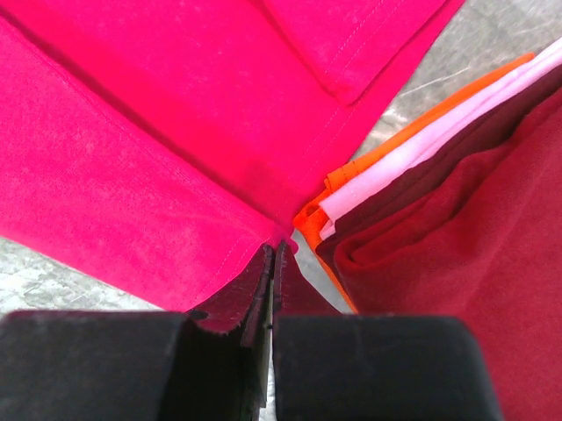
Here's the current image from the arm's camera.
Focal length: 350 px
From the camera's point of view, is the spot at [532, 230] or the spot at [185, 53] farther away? the spot at [185, 53]
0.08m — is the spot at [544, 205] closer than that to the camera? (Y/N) N
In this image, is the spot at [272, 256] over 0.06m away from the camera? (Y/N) Y
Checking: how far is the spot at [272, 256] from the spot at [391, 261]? 0.042m
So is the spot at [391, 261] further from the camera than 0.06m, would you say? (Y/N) Y
